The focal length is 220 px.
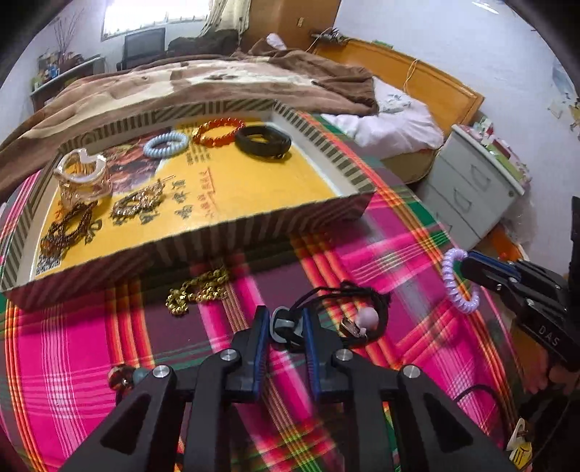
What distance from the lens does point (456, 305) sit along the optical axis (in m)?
0.119

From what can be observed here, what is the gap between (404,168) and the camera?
725 millimetres

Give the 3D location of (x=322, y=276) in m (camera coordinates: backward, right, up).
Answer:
(-0.155, 0.024, -0.015)

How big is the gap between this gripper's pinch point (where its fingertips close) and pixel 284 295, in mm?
14

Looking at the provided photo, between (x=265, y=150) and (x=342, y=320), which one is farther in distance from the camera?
(x=265, y=150)

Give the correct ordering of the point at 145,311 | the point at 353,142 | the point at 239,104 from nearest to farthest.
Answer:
1. the point at 145,311
2. the point at 239,104
3. the point at 353,142

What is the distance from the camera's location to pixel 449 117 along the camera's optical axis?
2.650 ft

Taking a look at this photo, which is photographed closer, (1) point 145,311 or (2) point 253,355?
(2) point 253,355

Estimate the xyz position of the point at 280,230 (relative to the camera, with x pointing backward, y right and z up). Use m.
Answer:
(-0.157, -0.005, 0.017)

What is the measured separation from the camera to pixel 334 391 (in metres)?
0.064

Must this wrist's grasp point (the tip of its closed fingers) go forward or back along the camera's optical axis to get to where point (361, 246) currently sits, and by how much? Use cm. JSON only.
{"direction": "forward", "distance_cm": 4.9}

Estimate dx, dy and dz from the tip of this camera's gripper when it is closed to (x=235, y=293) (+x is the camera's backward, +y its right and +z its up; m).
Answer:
(-0.005, -0.033, 0.010)

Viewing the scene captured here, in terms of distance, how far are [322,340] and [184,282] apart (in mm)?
92

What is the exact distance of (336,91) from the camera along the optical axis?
75.1 cm

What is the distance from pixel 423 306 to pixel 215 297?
0.160 m

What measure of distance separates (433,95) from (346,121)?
2.993 ft

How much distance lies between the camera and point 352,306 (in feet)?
0.477

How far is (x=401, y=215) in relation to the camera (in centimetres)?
22.0

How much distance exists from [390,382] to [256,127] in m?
0.279

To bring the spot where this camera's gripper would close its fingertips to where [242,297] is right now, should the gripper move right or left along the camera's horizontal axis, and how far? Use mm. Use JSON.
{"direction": "left", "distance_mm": 28}

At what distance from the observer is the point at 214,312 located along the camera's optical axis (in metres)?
0.126

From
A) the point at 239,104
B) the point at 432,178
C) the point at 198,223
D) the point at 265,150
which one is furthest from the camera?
the point at 432,178

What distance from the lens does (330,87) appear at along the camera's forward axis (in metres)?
0.767

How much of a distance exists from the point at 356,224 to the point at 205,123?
0.226 metres

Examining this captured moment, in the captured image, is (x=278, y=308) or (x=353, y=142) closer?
(x=278, y=308)

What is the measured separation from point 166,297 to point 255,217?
0.249 ft

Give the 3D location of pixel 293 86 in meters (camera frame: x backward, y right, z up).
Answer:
(-0.673, 0.024, 0.637)
